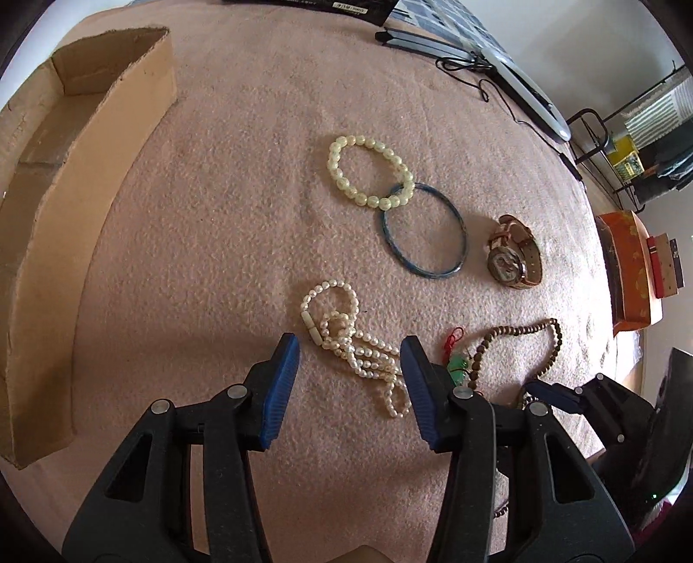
Depth reading at the point at <139, 387> in mm? Roughly is fine. Answer in JSON.
=> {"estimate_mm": 98}
Depth reading at the point at <229, 422> in mm? Roughly is fine. Answer in JSON.
=> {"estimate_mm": 62}
Depth reading at the point at <419, 99> in mm? Roughly is fine. Answer in JSON.
=> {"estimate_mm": 217}
Depth reading at the point at <487, 181> in mm? Roughly is fine. Answer in JSON.
=> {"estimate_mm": 214}
